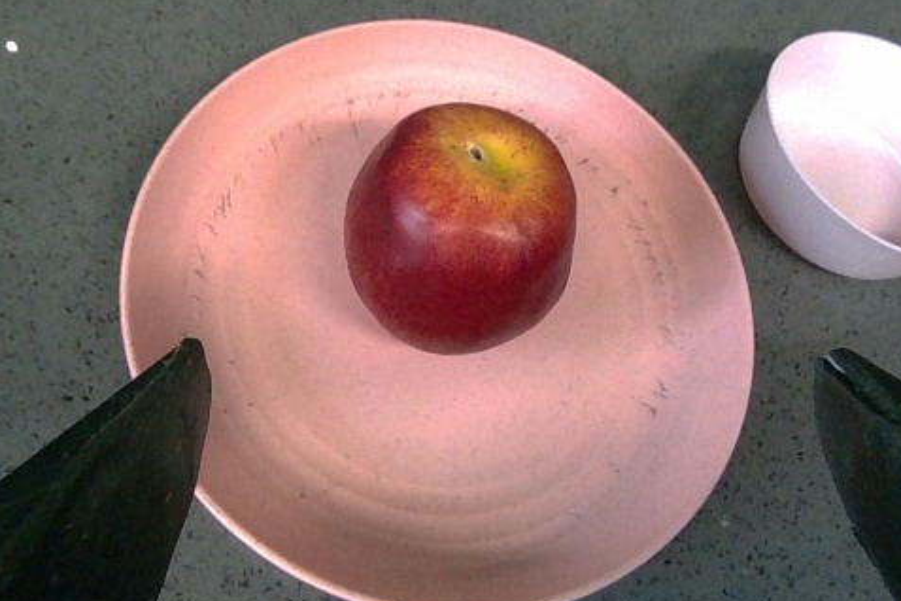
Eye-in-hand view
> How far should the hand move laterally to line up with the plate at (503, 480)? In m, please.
Roughly 0.014 metres right for the plate at (503, 480).
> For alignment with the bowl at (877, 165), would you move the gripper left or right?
Looks like right.
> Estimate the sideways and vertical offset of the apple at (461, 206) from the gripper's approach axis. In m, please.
It's 0.001 metres left and 0.042 metres down.
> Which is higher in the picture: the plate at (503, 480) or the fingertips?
The fingertips are higher in the picture.
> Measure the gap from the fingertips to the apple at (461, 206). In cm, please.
It's 12.6 centimetres.
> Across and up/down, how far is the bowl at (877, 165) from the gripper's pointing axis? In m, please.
The gripper should go 0.204 metres right and 0.091 metres down.
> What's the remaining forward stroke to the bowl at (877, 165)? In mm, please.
246 millimetres forward.
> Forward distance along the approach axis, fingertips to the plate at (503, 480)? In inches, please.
Approx. 3.8 inches.
